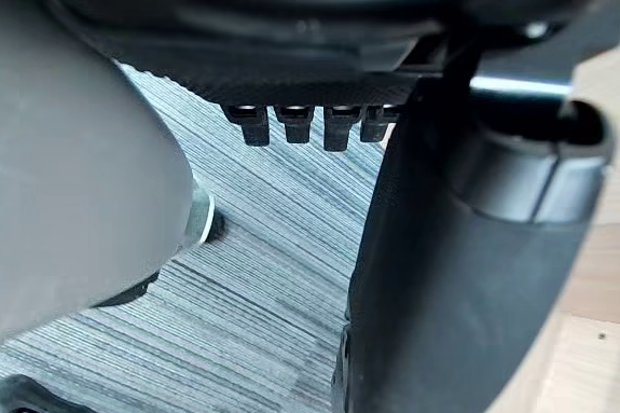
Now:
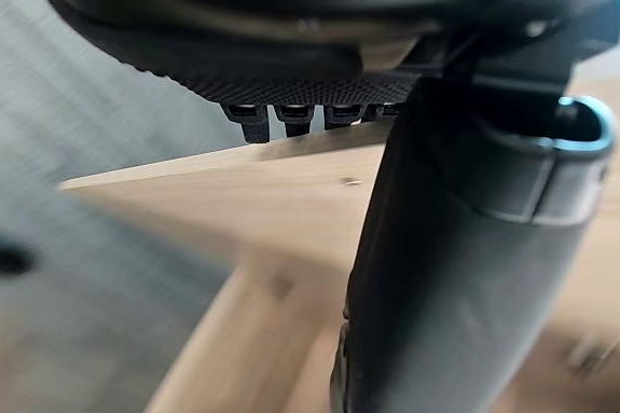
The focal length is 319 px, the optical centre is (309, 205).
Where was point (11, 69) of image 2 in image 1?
hidden
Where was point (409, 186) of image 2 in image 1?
on the gripper
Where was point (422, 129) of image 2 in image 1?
on the gripper
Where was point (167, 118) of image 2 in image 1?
hidden
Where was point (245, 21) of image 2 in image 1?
on the gripper
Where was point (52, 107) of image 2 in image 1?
hidden
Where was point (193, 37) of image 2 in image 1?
on the gripper
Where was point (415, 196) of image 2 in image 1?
on the gripper
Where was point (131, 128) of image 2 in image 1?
hidden
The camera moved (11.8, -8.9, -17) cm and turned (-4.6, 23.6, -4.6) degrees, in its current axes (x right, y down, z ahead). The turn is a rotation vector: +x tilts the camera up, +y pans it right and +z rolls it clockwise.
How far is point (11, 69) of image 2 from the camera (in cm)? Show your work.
Match in image 1: hidden, so can't triangulate
Depth ≈ 50.5 cm
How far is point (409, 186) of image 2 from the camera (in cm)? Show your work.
Match in image 1: it moves with the camera, so can't triangulate
Depth ≈ 5.3 cm
